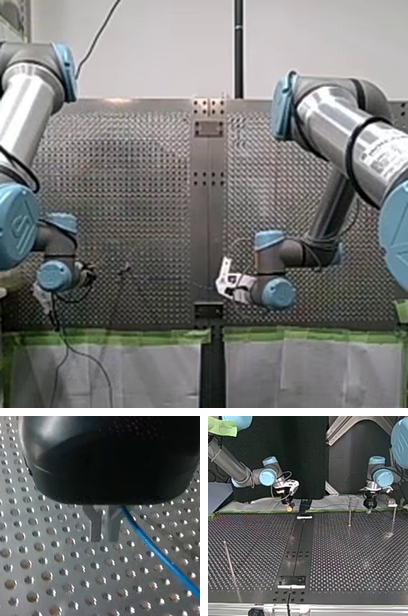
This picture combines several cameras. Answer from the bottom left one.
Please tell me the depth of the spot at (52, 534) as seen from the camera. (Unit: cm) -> About 23 cm from the camera.
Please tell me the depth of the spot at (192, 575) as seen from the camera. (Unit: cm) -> About 23 cm from the camera.
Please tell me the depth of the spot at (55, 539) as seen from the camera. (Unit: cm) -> About 23 cm from the camera.
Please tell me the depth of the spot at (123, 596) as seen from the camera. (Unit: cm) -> About 21 cm from the camera.
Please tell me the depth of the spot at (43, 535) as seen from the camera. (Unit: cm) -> About 23 cm from the camera.
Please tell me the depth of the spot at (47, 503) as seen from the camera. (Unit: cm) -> About 25 cm from the camera.
